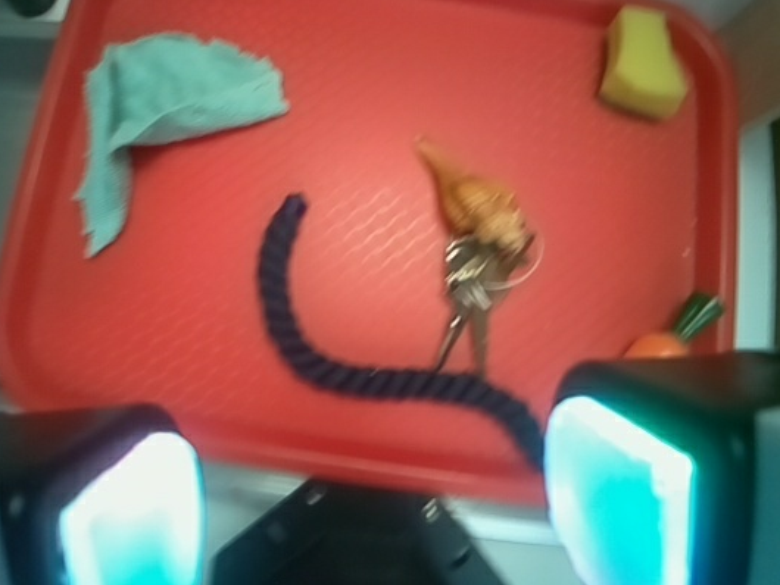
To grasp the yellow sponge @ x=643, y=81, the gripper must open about 4.2 cm.
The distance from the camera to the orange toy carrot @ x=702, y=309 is 25.5 cm.
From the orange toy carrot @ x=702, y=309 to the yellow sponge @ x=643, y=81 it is 13.2 cm.
